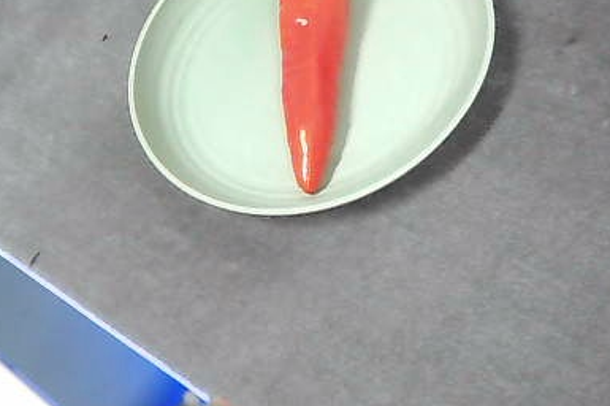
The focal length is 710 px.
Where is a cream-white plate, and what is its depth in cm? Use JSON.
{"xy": [203, 75], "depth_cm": 43.3}
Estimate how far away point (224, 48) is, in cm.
43.5
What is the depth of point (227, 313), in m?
0.373
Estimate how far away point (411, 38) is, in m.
0.391
